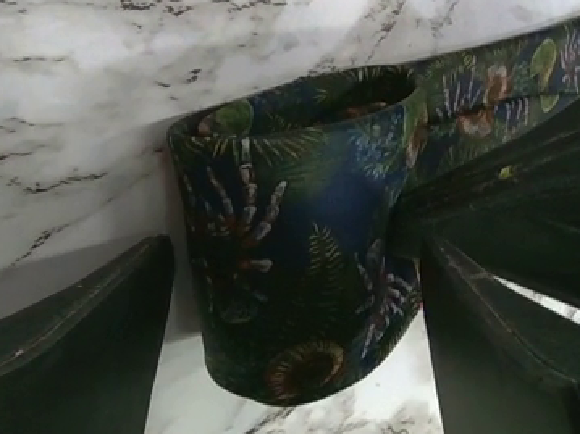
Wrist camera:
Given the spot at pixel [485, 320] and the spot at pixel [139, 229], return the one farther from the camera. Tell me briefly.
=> The spot at pixel [139, 229], I'd say.
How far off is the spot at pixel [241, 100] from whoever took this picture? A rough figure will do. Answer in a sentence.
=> It's 157 mm away.
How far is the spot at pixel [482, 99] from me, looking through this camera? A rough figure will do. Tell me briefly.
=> 229 mm.
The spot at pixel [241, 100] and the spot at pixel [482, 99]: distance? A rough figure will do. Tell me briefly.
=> roughly 110 mm
